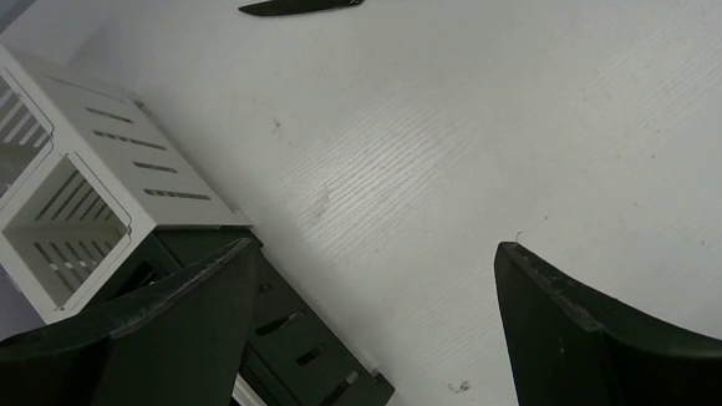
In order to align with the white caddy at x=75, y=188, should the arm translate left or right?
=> I'd say left.
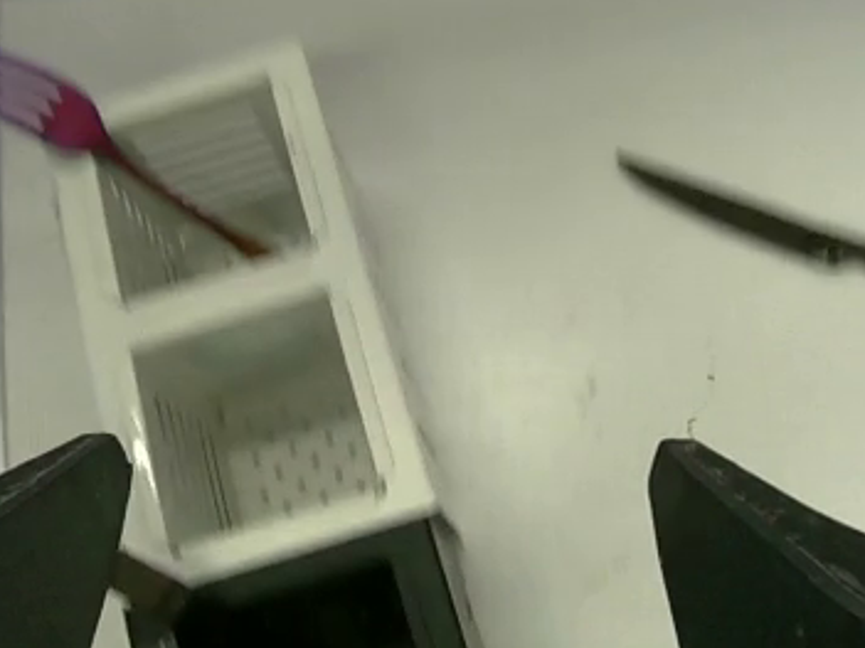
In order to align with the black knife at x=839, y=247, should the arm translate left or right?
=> I'd say right.
